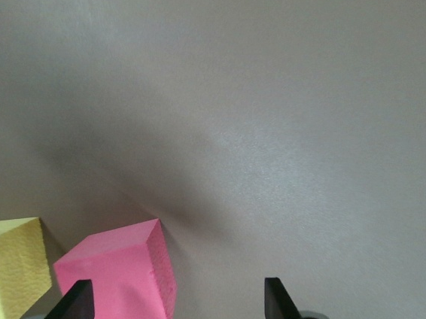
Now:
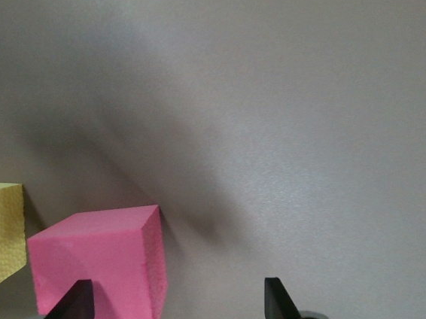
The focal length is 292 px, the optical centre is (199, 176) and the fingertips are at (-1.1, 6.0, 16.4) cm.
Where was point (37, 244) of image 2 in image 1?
[61, 267]
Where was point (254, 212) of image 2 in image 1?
[243, 213]
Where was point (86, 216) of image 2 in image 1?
[98, 237]
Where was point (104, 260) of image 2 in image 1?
[119, 273]
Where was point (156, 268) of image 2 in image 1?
[164, 273]
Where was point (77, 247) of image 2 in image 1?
[95, 264]
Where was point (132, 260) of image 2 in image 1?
[141, 270]
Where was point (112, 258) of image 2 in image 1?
[125, 270]
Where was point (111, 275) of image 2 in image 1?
[125, 285]
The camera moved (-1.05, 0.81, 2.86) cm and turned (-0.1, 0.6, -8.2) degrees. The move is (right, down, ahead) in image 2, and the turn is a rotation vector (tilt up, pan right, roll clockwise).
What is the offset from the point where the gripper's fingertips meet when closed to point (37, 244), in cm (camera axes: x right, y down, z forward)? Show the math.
Same point in image 1: (61, 267)
Lens distortion: small
With the camera's turn undone = (61, 267) rotated by (0.1, -0.6, 8.2) degrees = (46, 246)
Parallax in x = 46 - 37 = 9 px, too small to triangulate
Depth ≈ 14.5 cm
Right of the camera = (x - centre x) × depth / focal length = (37 - 199) × 14.5 / 292 = -8.0 cm
Down from the camera = (y - centre y) × depth / focal length = (244 - 176) × 14.5 / 292 = 3.4 cm
From the fingertips = (right, down, depth) - fingertips = (-8.0, 3.4, 14.5) - (-1.1, 6.0, 16.4) = (-6.9, -2.6, -1.9) cm
Between the fingers? no
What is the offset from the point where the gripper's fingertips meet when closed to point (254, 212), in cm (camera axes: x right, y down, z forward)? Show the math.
Same point in image 1: (243, 213)
Lens distortion: small
With the camera's turn undone = (243, 213) rotated by (0.1, -0.6, 8.2) degrees = (234, 218)
Parallax in x = 234 - 254 = -20 px
Pixels from centre = 234 - 199 = 35 px
Depth = (focal length × move right - pixels from centre × move ahead) / parallax = (292 × (-1.05) - 35 × 2.86) / (-20) = (-306.6 - 100.1) / (-20) = -406.7 / (-20) = 20.3 cm
Right of the camera = (x - centre x) × depth / focal length = (254 - 199) × 20.3 / 292 = 3.8 cm
Down from the camera = (y - centre y) × depth / focal length = (212 - 176) × 20.3 / 292 = 2.5 cm
From the fingertips = (right, down, depth) - fingertips = (3.8, 2.5, 20.3) - (-1.1, 6.0, 16.4) = (4.9, -3.5, 3.9) cm
Between the fingers? no
